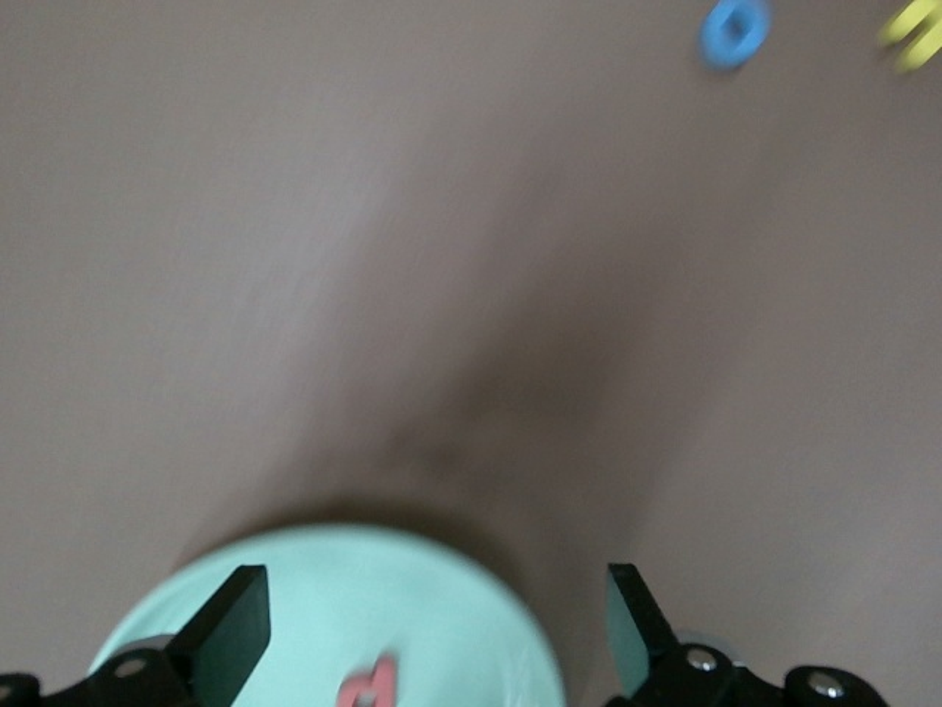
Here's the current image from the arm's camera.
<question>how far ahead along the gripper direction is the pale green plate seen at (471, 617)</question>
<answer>Still 74 mm.</answer>
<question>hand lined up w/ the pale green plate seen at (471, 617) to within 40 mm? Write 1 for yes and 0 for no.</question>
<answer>0</answer>
